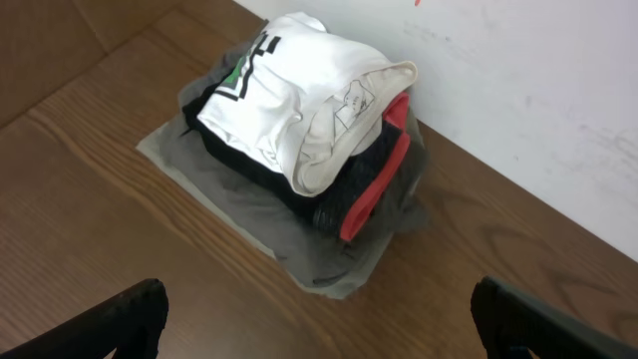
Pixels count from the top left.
left or right for the white garment seen at (293, 110)
left
Would the gripper still be short of the white garment seen at (293, 110) after advancing 40 cm in the direction it points? Answer yes or no.
no
